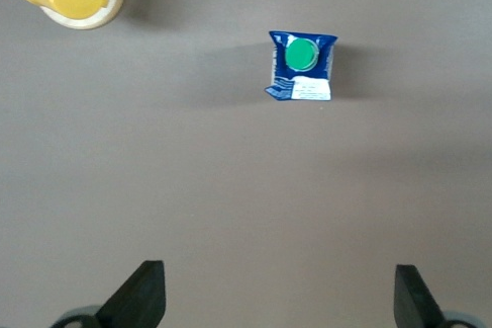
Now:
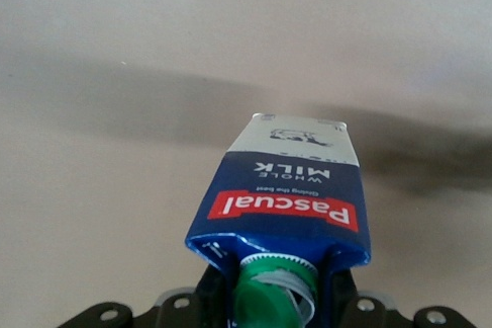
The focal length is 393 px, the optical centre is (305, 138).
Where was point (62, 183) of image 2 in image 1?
[290, 211]
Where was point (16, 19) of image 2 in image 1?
[250, 98]
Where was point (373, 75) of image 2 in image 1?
out of view
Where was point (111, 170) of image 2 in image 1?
[325, 192]
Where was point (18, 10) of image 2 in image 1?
[251, 92]
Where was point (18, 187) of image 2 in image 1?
[259, 222]
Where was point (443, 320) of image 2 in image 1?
on the gripper
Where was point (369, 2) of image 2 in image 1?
[489, 20]
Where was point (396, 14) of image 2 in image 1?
out of view
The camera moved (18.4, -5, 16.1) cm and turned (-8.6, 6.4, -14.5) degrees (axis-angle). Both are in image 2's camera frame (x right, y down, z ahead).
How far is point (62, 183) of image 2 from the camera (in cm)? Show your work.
Same point in image 1: (290, 211)
Lens distortion: small
Without the rotation = (290, 211) rotated by (8.6, -6.4, 14.5) degrees = (236, 141)
Parallax in x = 236 - 62 = 174 px
Pixels from centre = 236 - 305 = -69 px
Depth = (focal length * move right - pixels from centre * move ahead) / parallax = (393 * 18.4 - (-69) * 16.1) / 174 = (7231.2 - (-1110.9)) / 174 = 8342.1 / 174 = 47.9 cm
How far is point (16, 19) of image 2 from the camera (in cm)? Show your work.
Same point in image 1: (250, 98)
Lens distortion: small
Without the rotation = (250, 98) rotated by (8.6, -6.4, 14.5) degrees = (223, 17)
Parallax in x = 223 - 16 = 207 px
Pixels from centre = 223 - 305 = -82 px
Depth = (focal length * move right - pixels from centre * move ahead) / parallax = (393 * 18.4 - (-82) * 16.1) / 207 = (7231.2 - (-1320.2)) / 207 = 8551.4 / 207 = 41.3 cm
